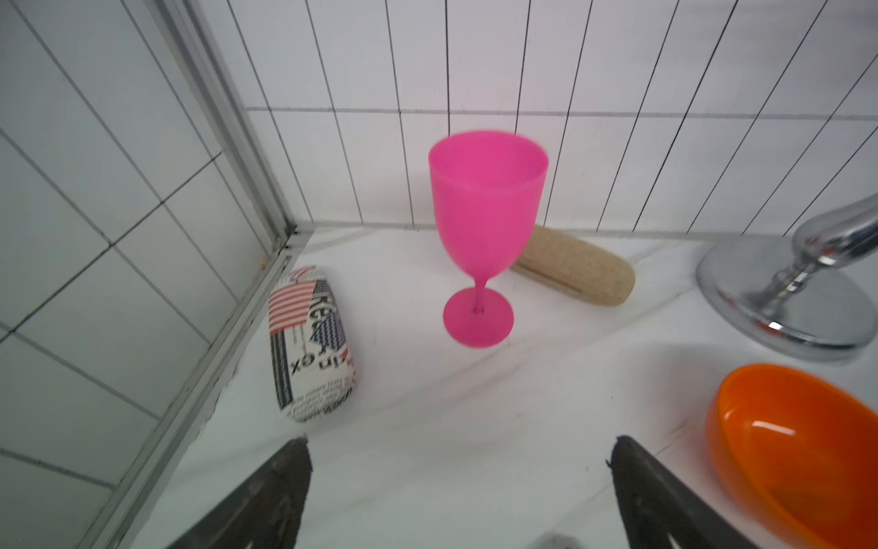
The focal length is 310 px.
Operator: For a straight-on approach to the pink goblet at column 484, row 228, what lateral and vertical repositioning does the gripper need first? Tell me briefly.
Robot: 2.1 cm to the right and 2.5 cm up.
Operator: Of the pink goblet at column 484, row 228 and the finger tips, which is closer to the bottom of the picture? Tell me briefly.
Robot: The finger tips are nearer the bottom of the picture than the pink goblet at column 484, row 228.
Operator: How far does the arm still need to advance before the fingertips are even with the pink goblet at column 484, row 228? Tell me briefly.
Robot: About 12.3 cm along the axis.
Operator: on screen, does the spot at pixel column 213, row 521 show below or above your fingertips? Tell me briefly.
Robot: The spot at pixel column 213, row 521 appears below the fingertips in the shot.
